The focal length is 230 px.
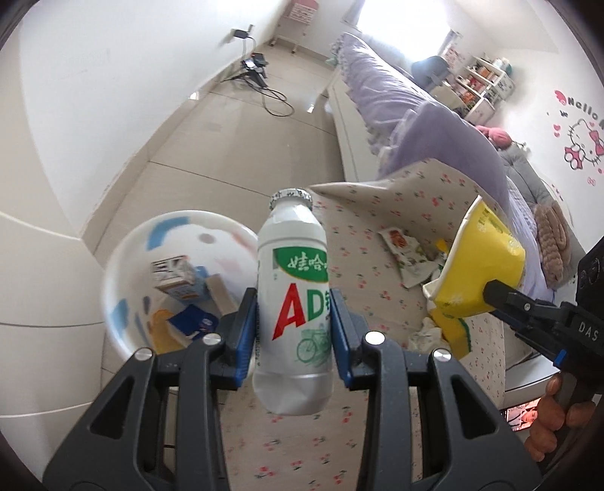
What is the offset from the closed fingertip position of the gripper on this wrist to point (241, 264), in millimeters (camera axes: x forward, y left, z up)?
(159, 64, 1)

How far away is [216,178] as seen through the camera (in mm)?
691

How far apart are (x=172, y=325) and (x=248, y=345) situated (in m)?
0.268

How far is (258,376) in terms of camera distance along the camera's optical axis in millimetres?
96

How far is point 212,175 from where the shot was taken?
0.693 meters

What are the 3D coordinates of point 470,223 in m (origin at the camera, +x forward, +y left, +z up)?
(0.143, -0.141, 0.011)

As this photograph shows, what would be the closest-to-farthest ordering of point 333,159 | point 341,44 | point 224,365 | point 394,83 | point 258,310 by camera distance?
1. point 224,365
2. point 258,310
3. point 394,83
4. point 333,159
5. point 341,44

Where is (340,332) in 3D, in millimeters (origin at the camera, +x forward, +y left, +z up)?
(86, -19, -38)

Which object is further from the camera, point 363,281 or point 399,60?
point 399,60

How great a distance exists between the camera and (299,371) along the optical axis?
3.51 inches

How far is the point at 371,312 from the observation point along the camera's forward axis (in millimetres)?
257

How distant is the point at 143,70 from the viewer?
0.355m

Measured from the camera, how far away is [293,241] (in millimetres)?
110

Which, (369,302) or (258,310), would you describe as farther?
(369,302)

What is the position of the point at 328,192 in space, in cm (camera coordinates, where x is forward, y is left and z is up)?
(33.1, -5.3, 6.6)

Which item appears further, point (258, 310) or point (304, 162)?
point (304, 162)

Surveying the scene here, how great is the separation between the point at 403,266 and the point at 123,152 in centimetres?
66.5

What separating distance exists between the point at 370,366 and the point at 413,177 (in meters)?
0.287

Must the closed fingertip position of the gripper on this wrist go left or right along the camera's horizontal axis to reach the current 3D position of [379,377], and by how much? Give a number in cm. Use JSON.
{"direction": "right", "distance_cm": 2.8}

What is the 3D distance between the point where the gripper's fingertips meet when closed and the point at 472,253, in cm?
13.5

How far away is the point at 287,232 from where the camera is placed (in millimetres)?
112

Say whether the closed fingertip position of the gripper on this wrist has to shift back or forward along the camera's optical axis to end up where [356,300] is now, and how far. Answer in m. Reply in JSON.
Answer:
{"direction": "forward", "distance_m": 0.127}

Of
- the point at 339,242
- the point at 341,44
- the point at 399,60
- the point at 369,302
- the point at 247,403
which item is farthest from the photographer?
the point at 399,60

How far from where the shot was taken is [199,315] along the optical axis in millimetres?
338

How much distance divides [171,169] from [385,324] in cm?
70.2

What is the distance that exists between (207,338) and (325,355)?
52 millimetres

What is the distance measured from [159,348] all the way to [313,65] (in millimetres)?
2691
